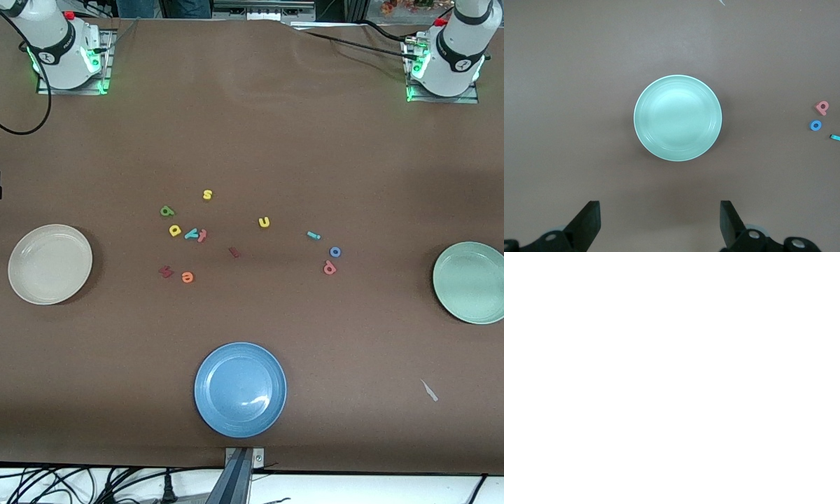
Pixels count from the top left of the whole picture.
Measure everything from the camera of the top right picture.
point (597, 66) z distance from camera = 451mm
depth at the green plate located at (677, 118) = 475mm
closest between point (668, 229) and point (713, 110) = point (713, 110)
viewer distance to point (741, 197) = 528mm
